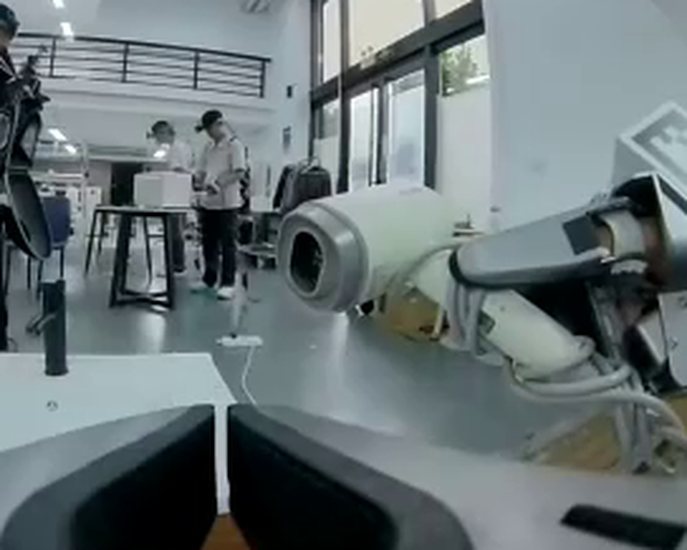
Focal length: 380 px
How much distance separates the camera from pixel column 289, row 46, in m? 5.2
Which is the closer of the two, pixel column 465, row 442 or pixel column 334, row 364? pixel column 465, row 442
Which of pixel column 99, row 261 or pixel column 276, row 109 is the shorter distance from the camera? pixel column 99, row 261
Give the 3D distance separating pixel column 157, row 109 and pixel column 289, row 46. I need it in m. 2.3
